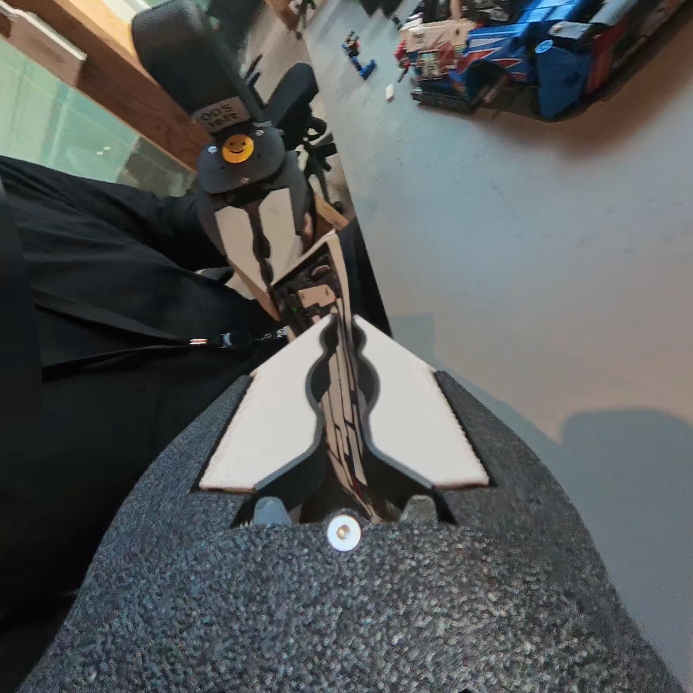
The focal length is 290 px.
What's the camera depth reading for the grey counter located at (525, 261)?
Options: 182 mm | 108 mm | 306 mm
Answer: 182 mm
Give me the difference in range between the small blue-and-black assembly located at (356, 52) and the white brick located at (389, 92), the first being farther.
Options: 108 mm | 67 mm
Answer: 67 mm
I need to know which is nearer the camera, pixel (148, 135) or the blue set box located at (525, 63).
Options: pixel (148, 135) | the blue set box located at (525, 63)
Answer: the blue set box located at (525, 63)
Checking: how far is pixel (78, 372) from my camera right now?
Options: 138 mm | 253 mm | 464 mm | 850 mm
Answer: 253 mm
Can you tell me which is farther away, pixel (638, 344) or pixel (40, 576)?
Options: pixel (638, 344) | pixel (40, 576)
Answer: pixel (40, 576)
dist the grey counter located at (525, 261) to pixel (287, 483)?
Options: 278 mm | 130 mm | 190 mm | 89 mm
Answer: 190 mm
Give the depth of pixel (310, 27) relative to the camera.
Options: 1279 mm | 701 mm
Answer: 701 mm
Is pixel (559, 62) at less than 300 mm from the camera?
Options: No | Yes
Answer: Yes
